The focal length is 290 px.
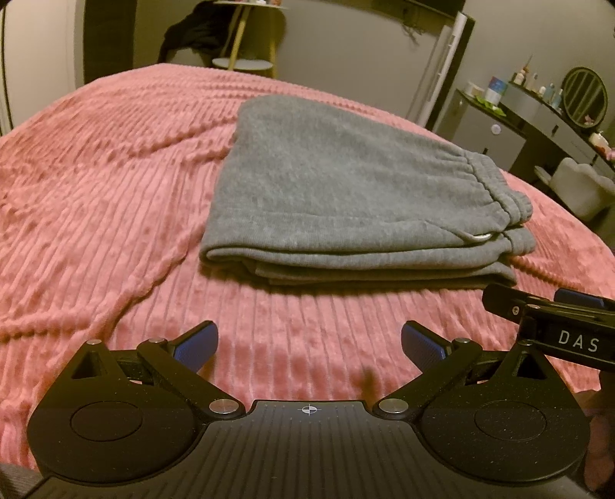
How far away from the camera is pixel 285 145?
26.2cm

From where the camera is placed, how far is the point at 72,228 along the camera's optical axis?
20.0cm

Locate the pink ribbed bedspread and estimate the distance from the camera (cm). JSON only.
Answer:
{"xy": [96, 200], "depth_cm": 23.0}

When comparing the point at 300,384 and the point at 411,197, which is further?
the point at 411,197

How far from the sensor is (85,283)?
171 millimetres

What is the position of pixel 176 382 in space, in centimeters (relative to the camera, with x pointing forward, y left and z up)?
(6.8, 3.7, -3.5)

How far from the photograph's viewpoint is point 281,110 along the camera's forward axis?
28.9 cm

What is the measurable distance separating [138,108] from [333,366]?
0.466m

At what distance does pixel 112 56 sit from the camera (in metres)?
1.510

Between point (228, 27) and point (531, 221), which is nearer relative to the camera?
point (531, 221)

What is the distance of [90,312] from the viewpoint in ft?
0.514

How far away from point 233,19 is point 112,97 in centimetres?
148.0

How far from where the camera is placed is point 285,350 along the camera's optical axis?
18.0 cm

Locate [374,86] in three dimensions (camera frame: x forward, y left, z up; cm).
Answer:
(159.3, -42.4, 108.7)

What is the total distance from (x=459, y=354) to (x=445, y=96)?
1.671 m

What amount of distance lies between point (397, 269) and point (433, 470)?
0.186 meters

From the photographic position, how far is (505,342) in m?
0.222
